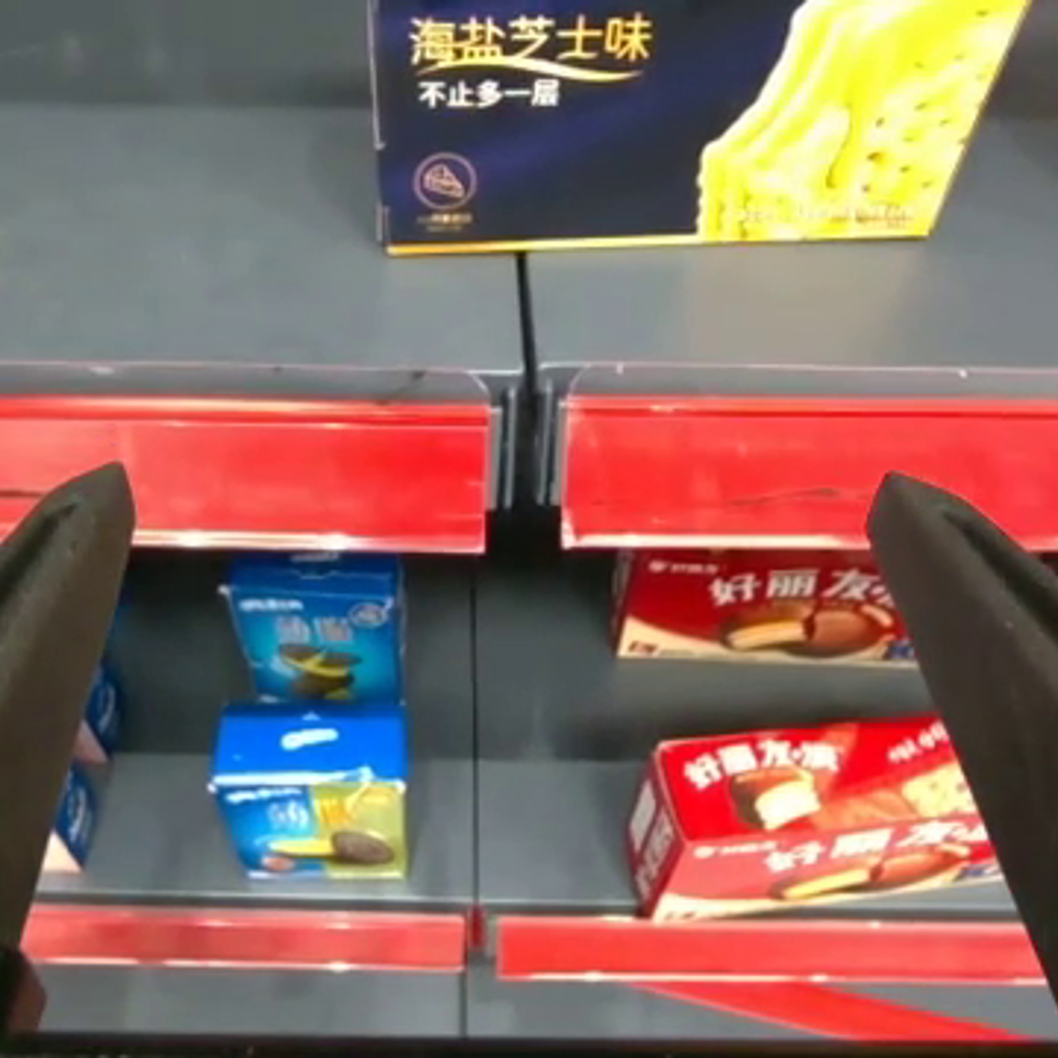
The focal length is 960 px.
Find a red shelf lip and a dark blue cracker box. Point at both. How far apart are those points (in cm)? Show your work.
Red shelf lip: pixel (700, 471), depth ≈ 24.0 cm
Dark blue cracker box: pixel (315, 606), depth ≈ 54.7 cm
Offset across the image ≈ 14.8 cm
Depth offset = 54.7 - 24.0 = 30.7 cm
Straight-line distance = √(offset across the image² + depth offset²) = √(14.8² + 30.7²) = 34.1 cm
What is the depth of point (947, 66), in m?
0.23
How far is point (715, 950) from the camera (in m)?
0.56
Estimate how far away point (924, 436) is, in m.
0.23
